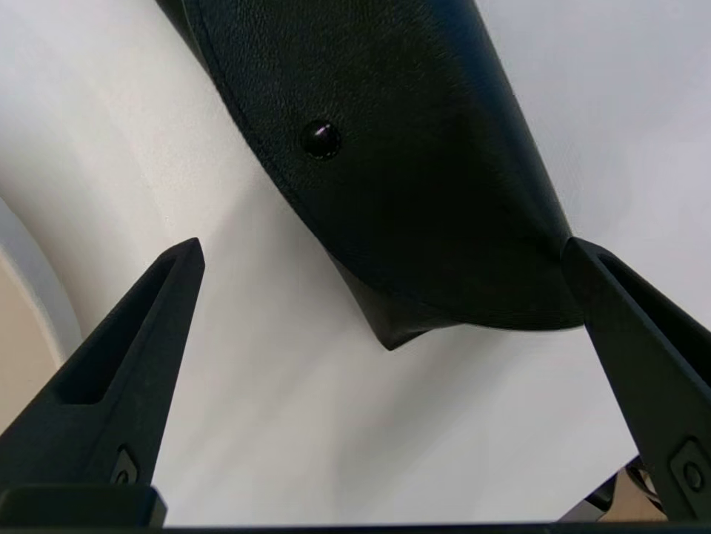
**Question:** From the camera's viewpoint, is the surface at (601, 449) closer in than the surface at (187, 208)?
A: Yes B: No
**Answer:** B: No

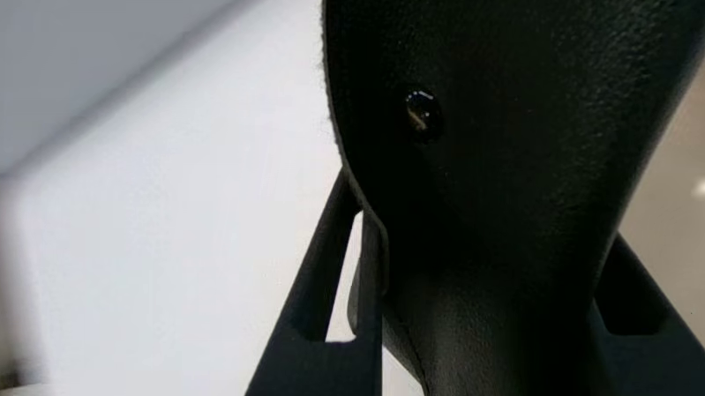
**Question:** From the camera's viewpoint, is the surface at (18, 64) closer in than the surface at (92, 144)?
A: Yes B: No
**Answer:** A: Yes

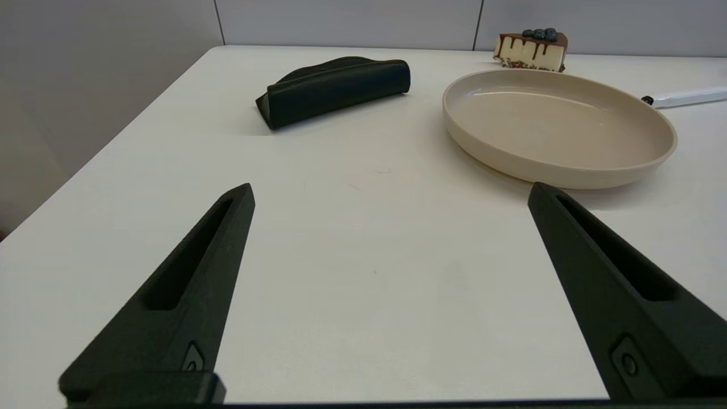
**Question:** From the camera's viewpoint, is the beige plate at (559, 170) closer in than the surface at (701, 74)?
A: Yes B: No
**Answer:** A: Yes

